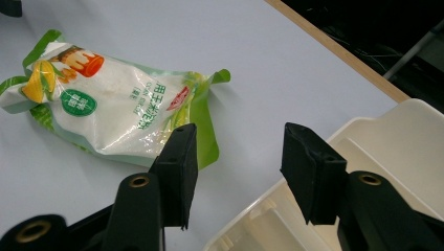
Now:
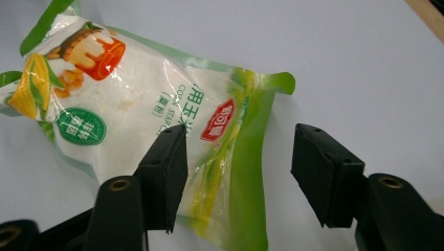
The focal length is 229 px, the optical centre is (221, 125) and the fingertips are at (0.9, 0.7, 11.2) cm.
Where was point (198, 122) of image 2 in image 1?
[164, 104]
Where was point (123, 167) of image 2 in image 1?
[111, 132]
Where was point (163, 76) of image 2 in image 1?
[134, 77]
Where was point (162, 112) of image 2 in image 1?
[136, 98]
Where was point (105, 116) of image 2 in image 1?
[94, 97]
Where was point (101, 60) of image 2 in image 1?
[87, 65]
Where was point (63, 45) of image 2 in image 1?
[59, 55]
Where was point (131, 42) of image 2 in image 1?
[107, 57]
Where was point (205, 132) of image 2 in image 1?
[170, 107]
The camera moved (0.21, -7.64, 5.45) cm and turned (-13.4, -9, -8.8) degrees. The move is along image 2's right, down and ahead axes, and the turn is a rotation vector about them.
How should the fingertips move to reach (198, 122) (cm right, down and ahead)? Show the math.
Match in image 1: (164, 104)
Lens distortion: small
Without the rotation = (164, 104) rotated by (13.4, 9, 8.8) degrees = (207, 43)
Shift in y = 43 - 122 = -79 px
Pixels from centre = 43 - 125 = -82 px
Depth = (focal length × move down - pixels from centre × move ahead) / shift = (229 × (-7.64) - (-82) × 5.45) / (-79) = (-1749.56 - (-446.9)) / (-79) = -1302.66 / (-79) = 16.5 cm
Right of the camera = (x - centre x) × depth / focal length = (198 - 221) × 16.5 / 229 = -1.7 cm
Down from the camera = (y - centre y) × depth / focal length = (122 - 125) × 16.5 / 229 = -0.2 cm
Offset = (right, down, depth) - fingertips = (-1.7, -0.2, 16.5) - (0.9, 0.7, 11.2) = (-2.6, -0.9, 5.3) cm
Between the fingers? no
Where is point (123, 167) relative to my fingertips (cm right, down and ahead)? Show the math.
Match in image 1: (111, 132)
Lens distortion: small
Without the rotation = (111, 132) rotated by (13.4, 9, 8.8) degrees = (154, 65)
Shift in y = 65 - 167 = -102 px
Pixels from centre = 65 - 125 = -60 px
Depth = (focal length × move down - pixels from centre × move ahead) / shift = (229 × (-7.64) - (-60) × 5.45) / (-102) = (-1749.56 - (-327)) / (-102) = -1422.56 / (-102) = 13.9 cm
Right of the camera = (x - centre x) × depth / focal length = (123 - 221) × 13.9 / 229 = -5.9 cm
Down from the camera = (y - centre y) × depth / focal length = (167 - 125) × 13.9 / 229 = 2.5 cm
Offset = (right, down, depth) - fingertips = (-5.9, 2.5, 13.9) - (0.9, 0.7, 11.2) = (-6.8, 1.8, 2.7) cm
Between the fingers? no
